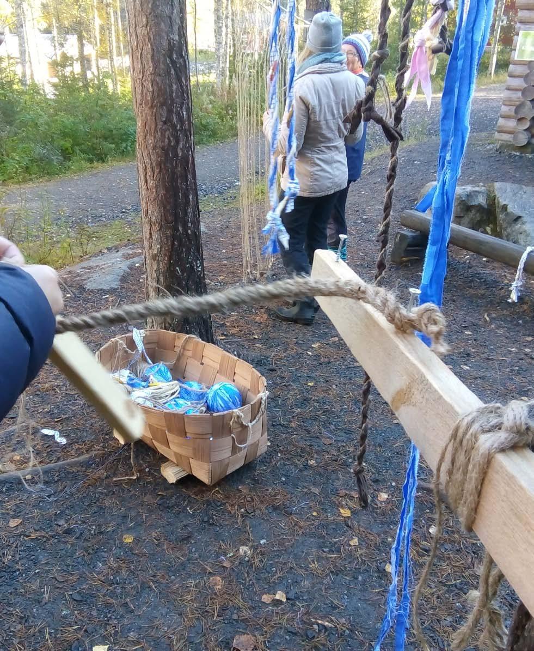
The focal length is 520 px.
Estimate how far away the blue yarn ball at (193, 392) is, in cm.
252.3
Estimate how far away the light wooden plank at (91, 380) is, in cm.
87.7
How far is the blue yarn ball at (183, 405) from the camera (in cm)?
237.9
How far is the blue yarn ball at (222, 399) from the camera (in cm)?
237.5
